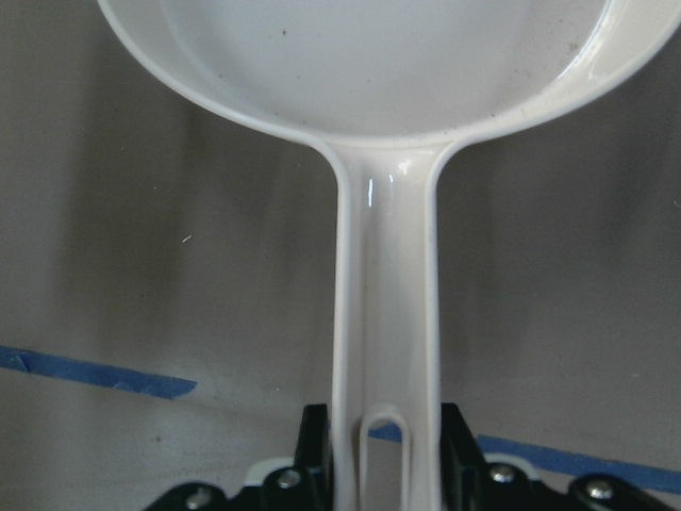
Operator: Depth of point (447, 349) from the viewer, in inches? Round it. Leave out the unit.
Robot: 8
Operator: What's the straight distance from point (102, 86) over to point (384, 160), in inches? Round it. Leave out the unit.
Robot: 6
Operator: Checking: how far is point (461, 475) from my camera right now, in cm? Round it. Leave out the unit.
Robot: 12
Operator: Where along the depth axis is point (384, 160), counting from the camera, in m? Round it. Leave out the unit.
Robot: 0.16
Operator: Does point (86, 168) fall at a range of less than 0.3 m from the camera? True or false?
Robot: true
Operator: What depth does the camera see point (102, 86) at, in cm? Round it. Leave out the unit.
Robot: 22
